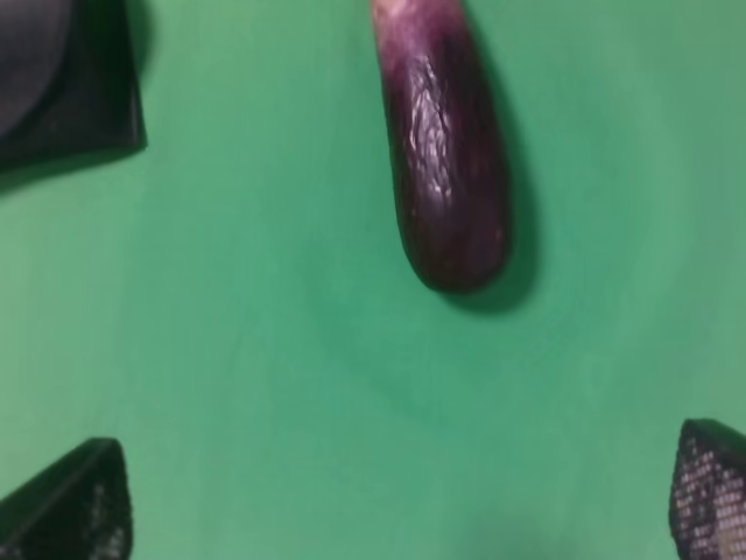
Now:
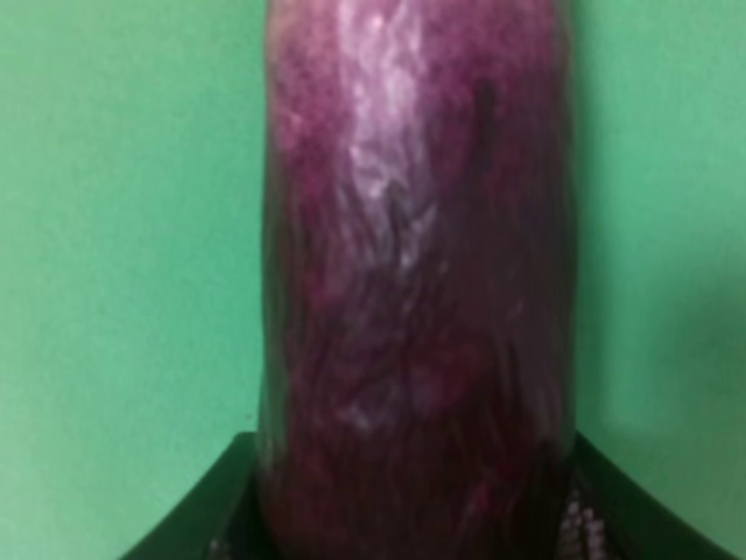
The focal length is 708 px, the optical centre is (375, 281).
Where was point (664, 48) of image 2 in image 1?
[520, 53]
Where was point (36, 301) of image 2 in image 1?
[274, 194]
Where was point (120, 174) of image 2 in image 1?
[307, 135]
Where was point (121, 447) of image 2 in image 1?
[312, 261]
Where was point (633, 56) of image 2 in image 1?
[508, 58]
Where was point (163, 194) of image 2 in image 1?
[324, 140]
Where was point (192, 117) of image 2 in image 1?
[334, 108]
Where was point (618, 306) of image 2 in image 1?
[529, 163]
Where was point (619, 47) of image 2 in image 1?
[501, 55]
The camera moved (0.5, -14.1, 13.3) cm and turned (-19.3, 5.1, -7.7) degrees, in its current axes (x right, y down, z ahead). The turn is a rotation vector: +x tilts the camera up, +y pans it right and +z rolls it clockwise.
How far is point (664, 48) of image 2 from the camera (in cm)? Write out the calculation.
Match in image 1: (520, 53)
Lens distortion: small
With the camera's turn undone = (520, 53) rotated by (19.3, -5.1, 7.7) degrees = (527, -224)
Shift in y = -224 - 48 = -272 px
Pixels from centre = -224 - 281 = -505 px
Depth = (focal length · move down - pixels from centre · move ahead) / shift = (708 · (-14.1) - (-505) · 13.3) / (-272) = (-9982.8 - (-6716.5)) / (-272) = -3266.3 / (-272) = 12.0 cm
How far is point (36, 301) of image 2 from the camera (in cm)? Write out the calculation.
Match in image 1: (274, 194)
Lens distortion: small
With the camera's turn undone = (274, 194) rotated by (19.3, -5.1, 7.7) degrees = (225, -92)
Shift in y = -92 - 301 = -393 px
Pixels from centre = -92 - 281 = -373 px
Depth = (focal length · move down - pixels from centre · move ahead) / shift = (708 · (-14.1) - (-373) · 13.3) / (-393) = (-9982.8 - (-4960.9)) / (-393) = -5021.9 / (-393) = 12.8 cm
